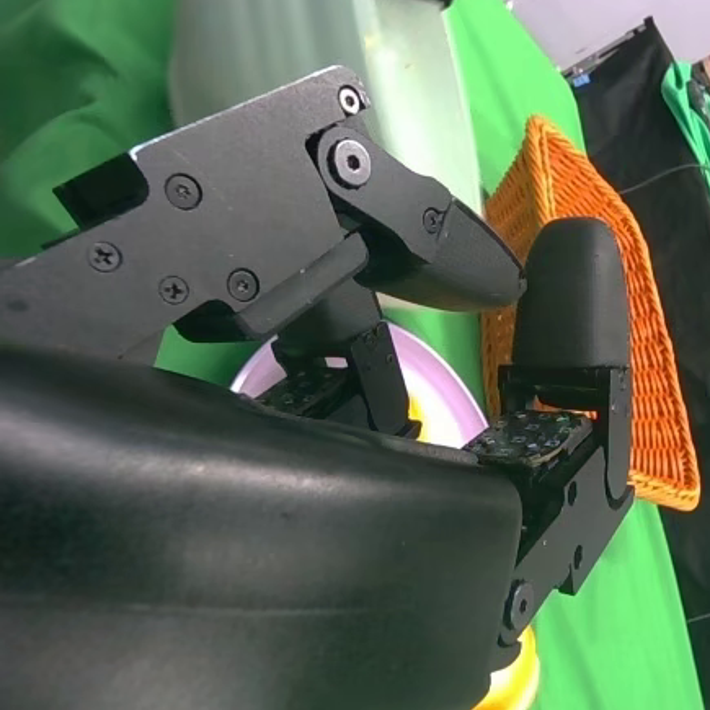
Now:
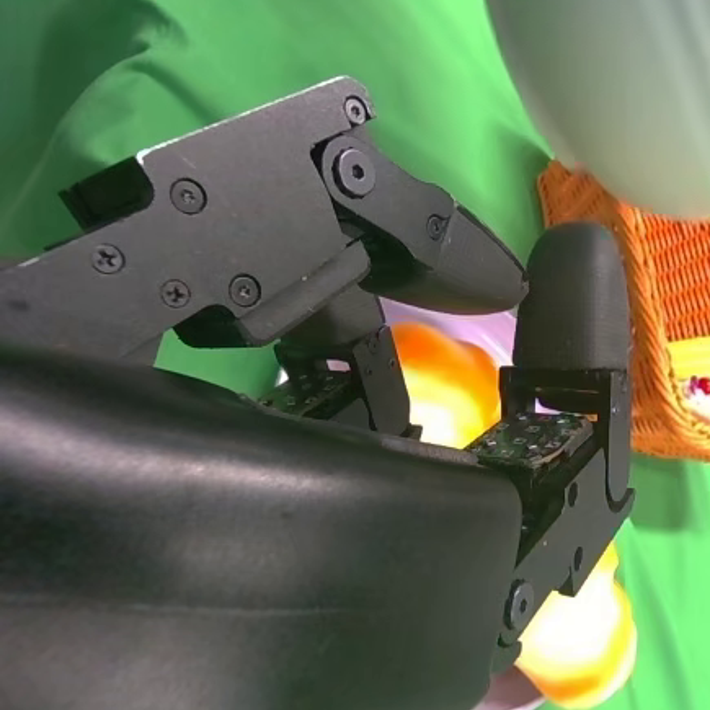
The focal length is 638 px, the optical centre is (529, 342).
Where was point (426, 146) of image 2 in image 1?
hidden
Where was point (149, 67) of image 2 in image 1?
[96, 120]
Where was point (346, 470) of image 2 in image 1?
on the gripper
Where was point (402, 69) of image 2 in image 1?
hidden
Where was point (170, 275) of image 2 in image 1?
on the gripper
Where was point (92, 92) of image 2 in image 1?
[35, 143]
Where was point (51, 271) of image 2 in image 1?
on the gripper
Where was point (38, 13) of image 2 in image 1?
out of view
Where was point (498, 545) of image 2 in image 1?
on the gripper
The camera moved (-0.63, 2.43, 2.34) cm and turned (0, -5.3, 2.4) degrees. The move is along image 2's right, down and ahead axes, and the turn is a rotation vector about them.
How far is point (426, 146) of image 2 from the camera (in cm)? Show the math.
Match in image 1: hidden, so can't triangulate
Estimated depth ~ 38.4 cm
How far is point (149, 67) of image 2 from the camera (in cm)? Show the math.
Match in image 1: (96, 120)
Lens distortion: small
Without the rotation = (96, 120) rotated by (0, 5.3, -2.4) degrees = (169, 148)
Disparity in y = 148 - 67 = 81 px
Pixels from centre = 148 - 342 = -194 px
Depth = (focal length * move down - pixels from centre * move ahead) / disparity = (638 * 2.43 - (-194) * 2.34) / 81 = (1550.34 - (-453.96)) / 81 = 2004.3 / 81 = 24.7 cm
